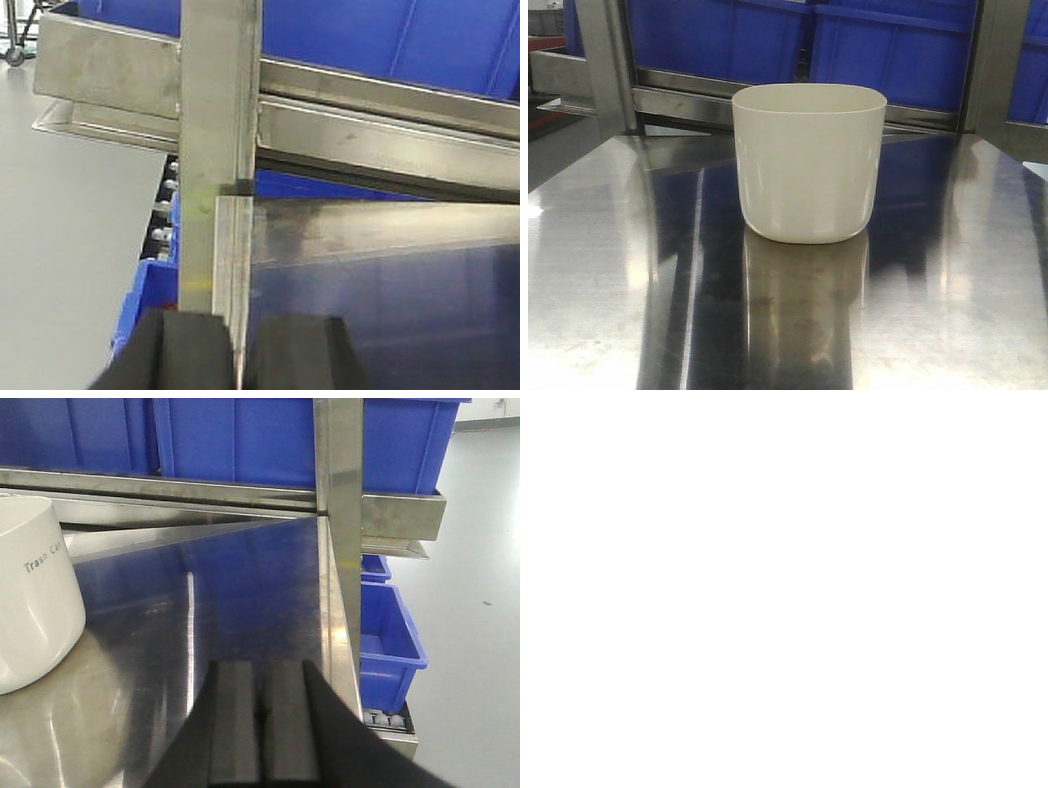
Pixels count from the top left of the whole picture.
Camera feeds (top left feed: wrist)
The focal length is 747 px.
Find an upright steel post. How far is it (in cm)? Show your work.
Pixel: (222, 54)
Opposite edges: (181, 89), (259, 91)
Span in the image = √((259 - 181)² + (91 - 89)²) = 78 px
True span ≈ 6.1 cm
Distance from the camera = focal length × true span / span in the image = 747 × 6.1 / 78 = 58.4 cm
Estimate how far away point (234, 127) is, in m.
0.598
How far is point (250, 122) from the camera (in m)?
0.599
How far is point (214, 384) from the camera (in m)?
0.097
